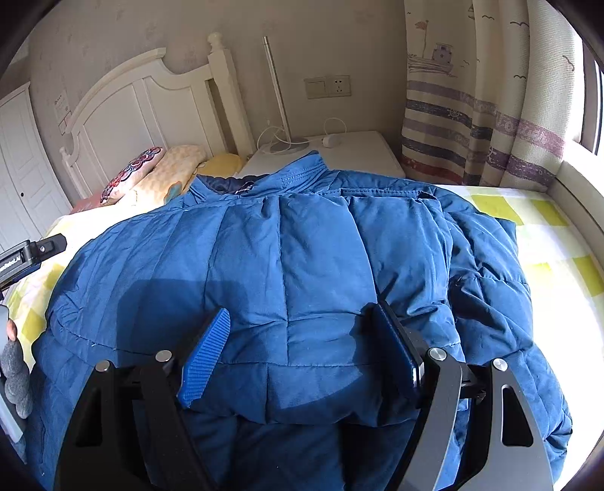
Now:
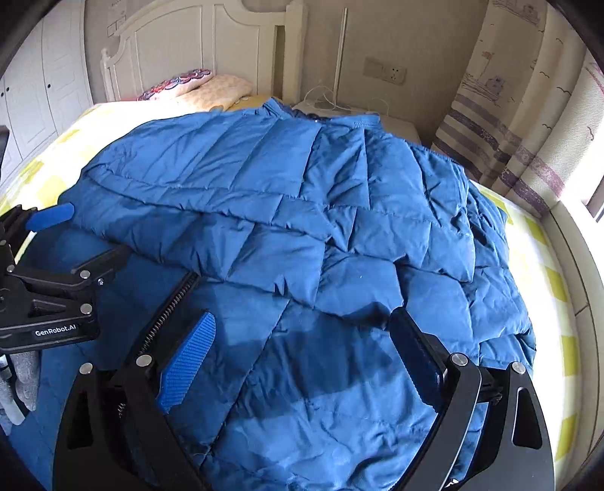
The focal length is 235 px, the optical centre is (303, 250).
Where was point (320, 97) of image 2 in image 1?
[273, 138]
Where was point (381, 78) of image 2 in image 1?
[327, 95]
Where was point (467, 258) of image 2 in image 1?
hidden
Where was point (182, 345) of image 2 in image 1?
on the gripper
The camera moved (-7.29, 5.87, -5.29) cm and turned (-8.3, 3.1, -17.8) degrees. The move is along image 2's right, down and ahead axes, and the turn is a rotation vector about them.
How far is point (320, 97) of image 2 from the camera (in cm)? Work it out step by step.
Match in image 1: (273, 138)
Lens distortion: too large to triangulate
Depth ≈ 85.8 cm
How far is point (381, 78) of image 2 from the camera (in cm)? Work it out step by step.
Match in image 1: (327, 95)
Lens distortion: too large to triangulate
Depth ≈ 73.0 cm
